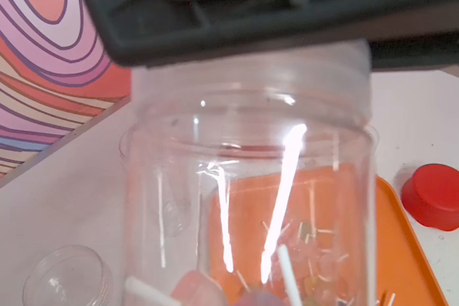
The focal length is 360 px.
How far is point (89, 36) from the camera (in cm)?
51.5
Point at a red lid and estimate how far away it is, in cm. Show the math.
Position in the image: (438, 193)
Endpoints: (426, 225), (450, 166)
Apparent span = sqrt((450 - 426)^2 + (225 - 166)^2) = 64 px
Actual span: about 7.1 cm
Depth = focal length * actual span / apparent span = 360 * 7.1 / 64 = 39.9 cm
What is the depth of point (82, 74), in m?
0.533
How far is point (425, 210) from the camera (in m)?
0.392
